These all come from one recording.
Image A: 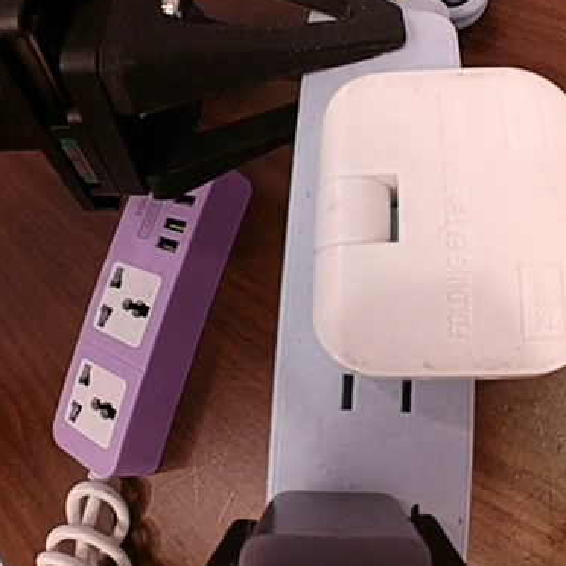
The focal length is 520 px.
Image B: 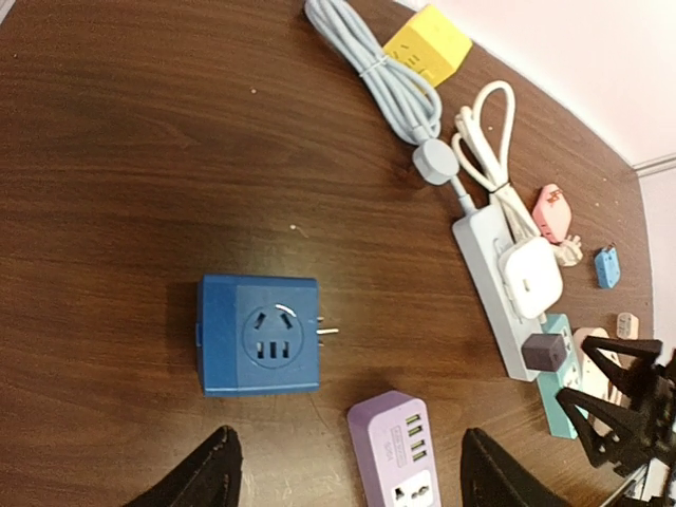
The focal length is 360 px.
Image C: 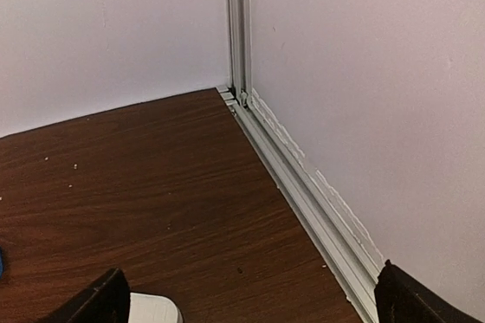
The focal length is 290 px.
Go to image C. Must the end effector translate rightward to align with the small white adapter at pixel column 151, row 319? nope
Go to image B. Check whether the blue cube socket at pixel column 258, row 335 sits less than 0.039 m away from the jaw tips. nope
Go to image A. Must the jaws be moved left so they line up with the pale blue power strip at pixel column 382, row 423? nope
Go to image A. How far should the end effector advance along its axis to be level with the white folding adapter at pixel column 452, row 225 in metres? About 0.021 m, forward only.
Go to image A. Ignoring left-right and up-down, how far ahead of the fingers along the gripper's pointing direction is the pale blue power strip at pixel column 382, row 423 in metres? Something like 0.018 m.
